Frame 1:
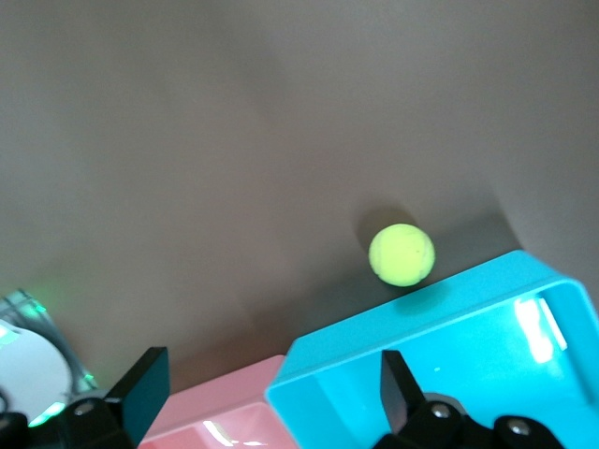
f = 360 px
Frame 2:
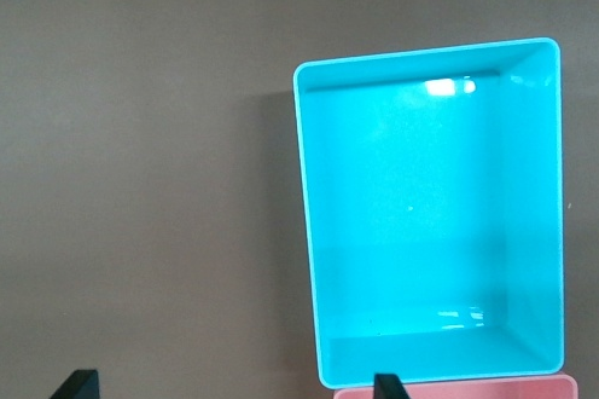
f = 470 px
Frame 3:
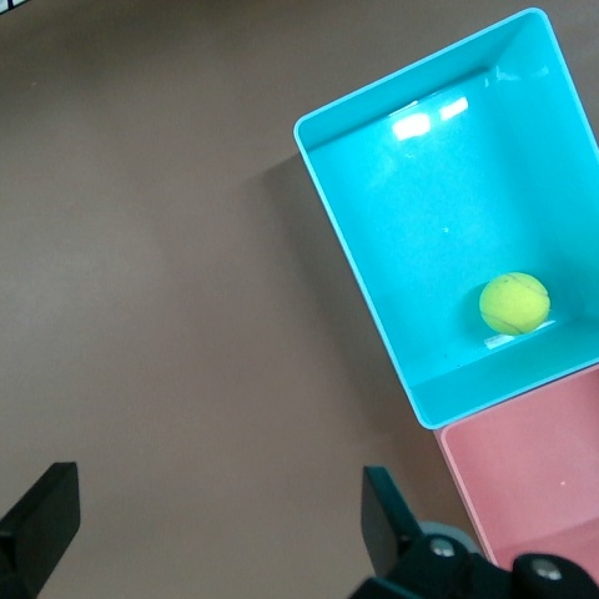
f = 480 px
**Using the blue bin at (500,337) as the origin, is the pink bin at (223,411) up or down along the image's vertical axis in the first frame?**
down

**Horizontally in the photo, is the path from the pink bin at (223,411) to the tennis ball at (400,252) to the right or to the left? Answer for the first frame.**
right

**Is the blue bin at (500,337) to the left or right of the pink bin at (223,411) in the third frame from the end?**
right

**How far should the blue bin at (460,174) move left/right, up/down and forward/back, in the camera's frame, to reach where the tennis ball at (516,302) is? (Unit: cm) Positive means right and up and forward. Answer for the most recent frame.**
3.6, -14.3, -4.9

